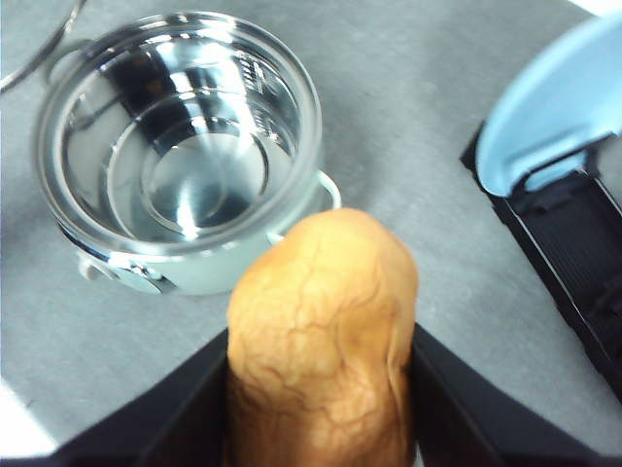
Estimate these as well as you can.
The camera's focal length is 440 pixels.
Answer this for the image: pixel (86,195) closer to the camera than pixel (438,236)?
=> Yes.
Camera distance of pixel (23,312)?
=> 0.449 meters.
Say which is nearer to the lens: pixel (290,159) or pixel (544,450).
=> Pixel (544,450).
